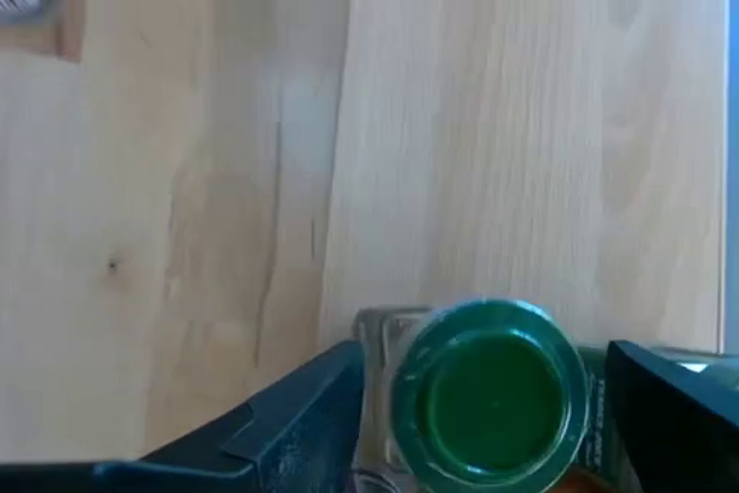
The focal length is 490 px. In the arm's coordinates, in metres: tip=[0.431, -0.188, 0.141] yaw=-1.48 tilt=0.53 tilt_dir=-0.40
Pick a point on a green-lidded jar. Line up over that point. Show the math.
Green-lidded jar: at (490, 385)
Spot straight below the gripper: (488, 358)
Gap right in the picture ≈ -0.002 m
Gap up in the picture ≈ -0.006 m
Picture right, in the arm's axes = (cos(yaw), sin(yaw)) = (cos(-1.48), sin(-1.48)) = (0.091, -0.996)
Picture up, in the arm's axes = (-sin(yaw), cos(yaw)) = (0.996, 0.091)
Move = gap right × picture right + gap up × picture up = -0.002 × (0.091, -0.996) + (-0.006) × (0.996, 0.091) = (-0.006, 0.001) m
New position = tip + move = (0.431, -0.188) + (-0.006, 0.001) = (0.425, -0.187) m
Distance to move = √((-0.006)² + 0.001²) = 0.006 m
Lined up to begin with (within 0.02 m)? 0.006 < 0.02, so yes
